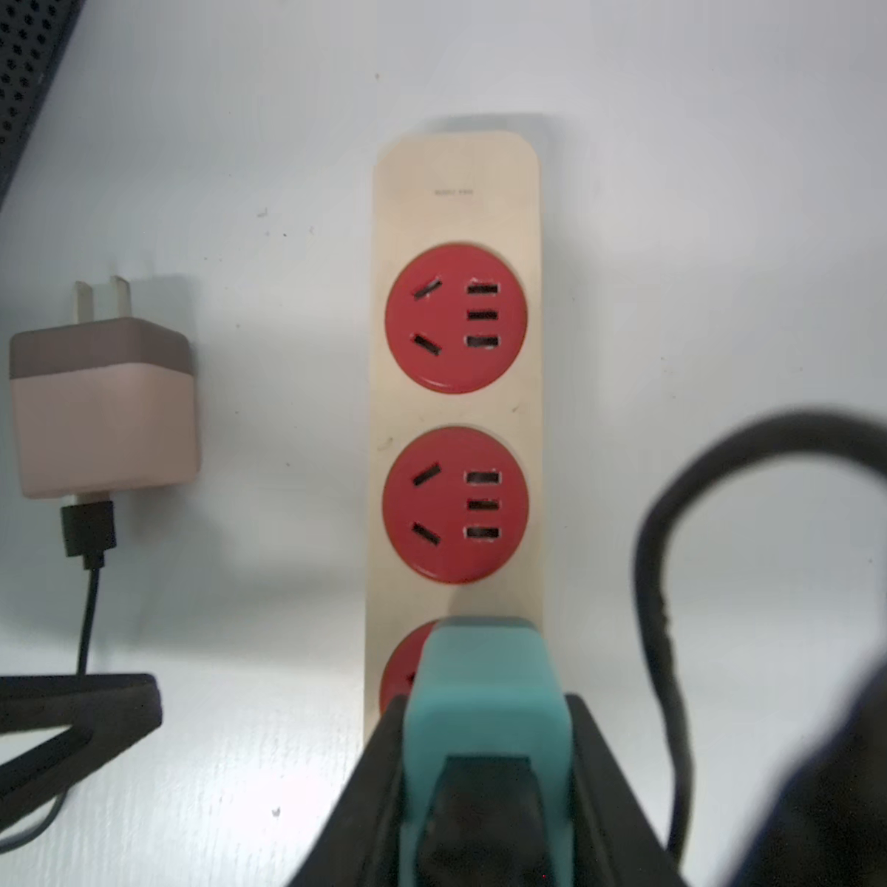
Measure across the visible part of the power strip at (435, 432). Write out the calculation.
Actual span ≈ 4.5 cm
Edge pixels: (370, 431), (542, 434)
Span in pixels = √((542 - 370)² + (434 - 431)²) = 172 px
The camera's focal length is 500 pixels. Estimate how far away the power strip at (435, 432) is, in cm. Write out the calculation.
Distance from the camera = focal length × actual span / span in pixels = 500 × 4.5 / 172 = 13.1 cm
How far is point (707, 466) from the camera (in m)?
0.151
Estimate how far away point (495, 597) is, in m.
0.124
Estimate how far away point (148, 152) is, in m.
0.171
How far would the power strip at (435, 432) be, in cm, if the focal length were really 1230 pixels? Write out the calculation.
Distance from the camera = focal length × actual span / span in pixels = 1230 × 4.5 / 172 = 32.2 cm
